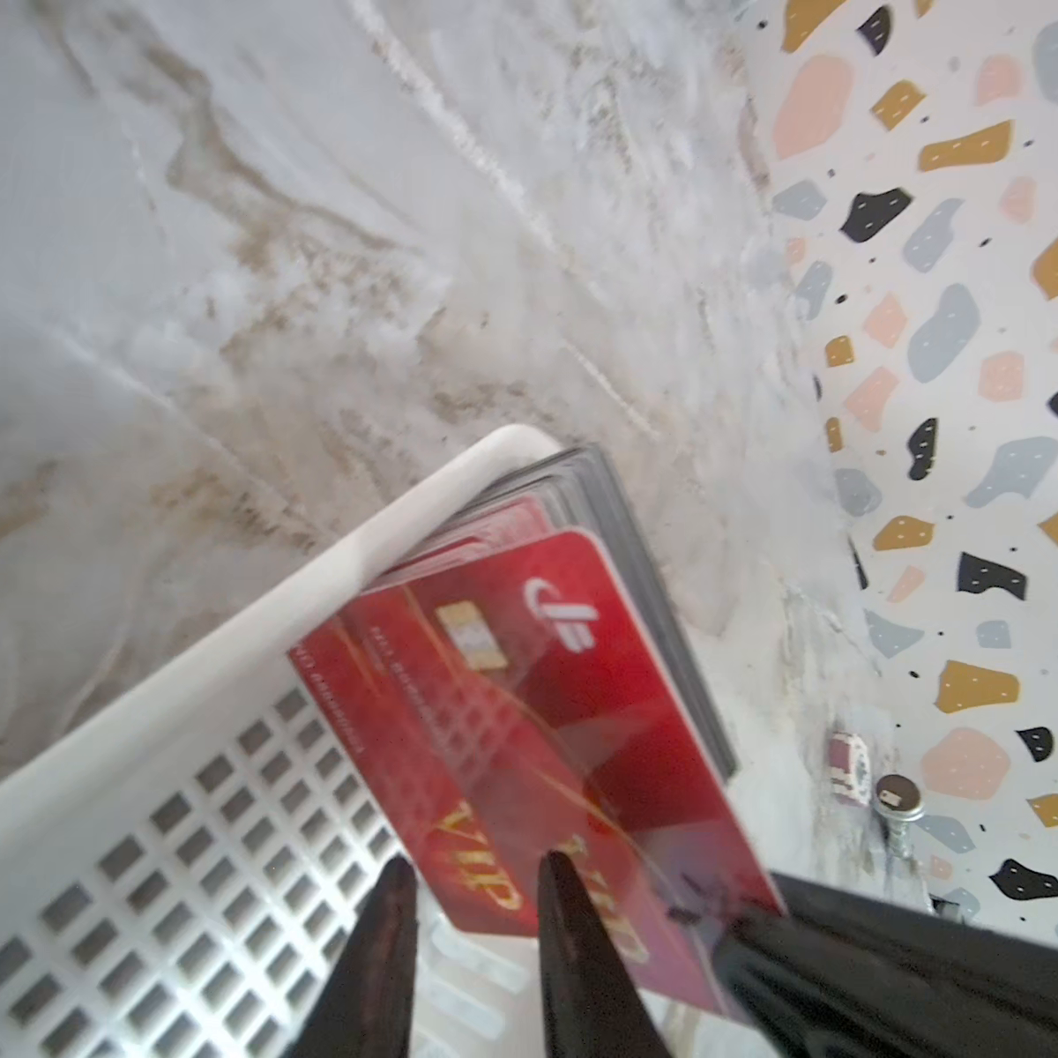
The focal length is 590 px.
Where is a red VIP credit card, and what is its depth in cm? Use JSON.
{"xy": [508, 651], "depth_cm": 8.9}
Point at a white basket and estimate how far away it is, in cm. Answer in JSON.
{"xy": [126, 909], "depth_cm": 10.2}
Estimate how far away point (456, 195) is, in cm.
18.9
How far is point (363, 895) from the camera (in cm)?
13.3
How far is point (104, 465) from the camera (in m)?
0.111
